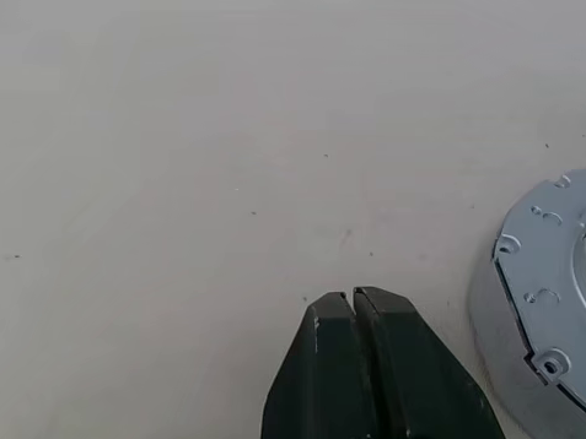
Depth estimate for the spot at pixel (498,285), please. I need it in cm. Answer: 12.3 cm
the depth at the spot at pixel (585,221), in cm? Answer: 13.2 cm
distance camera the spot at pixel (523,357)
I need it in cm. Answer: 10.7 cm
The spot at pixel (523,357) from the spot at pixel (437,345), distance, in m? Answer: 0.049 m
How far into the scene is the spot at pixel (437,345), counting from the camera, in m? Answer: 0.071 m
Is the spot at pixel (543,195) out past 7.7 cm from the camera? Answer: yep
